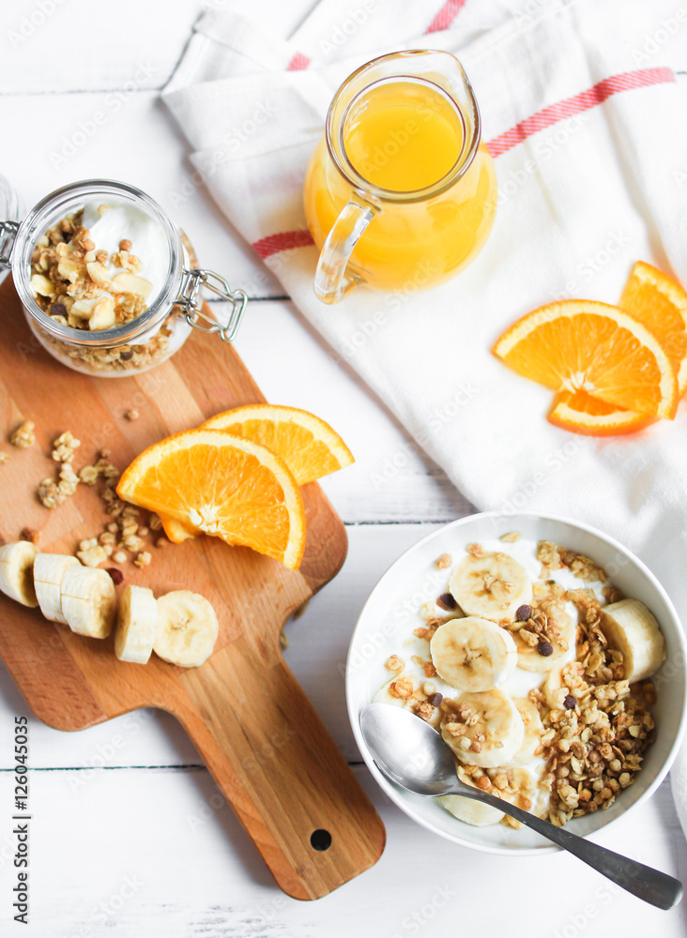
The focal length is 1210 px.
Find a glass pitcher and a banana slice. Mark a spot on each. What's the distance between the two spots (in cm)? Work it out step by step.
Glass pitcher: at (400, 177), depth ~ 46.0 cm
Banana slice: at (473, 654), depth ~ 45.4 cm
Offset across the image ~ 18.3 cm
Depth offset = 46.0 - 45.4 = 0.6 cm
Total distance = sqrt(offset across the image**2 + depth offset**2) = sqrt(18.3**2 + 0.6**2) = 18.3 cm
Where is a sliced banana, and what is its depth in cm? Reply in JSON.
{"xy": [483, 728], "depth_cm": 44.8}
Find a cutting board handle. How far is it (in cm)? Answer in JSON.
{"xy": [281, 769], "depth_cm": 47.3}
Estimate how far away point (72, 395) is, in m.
0.490
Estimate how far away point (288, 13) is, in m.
0.522
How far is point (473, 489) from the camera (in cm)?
49.9
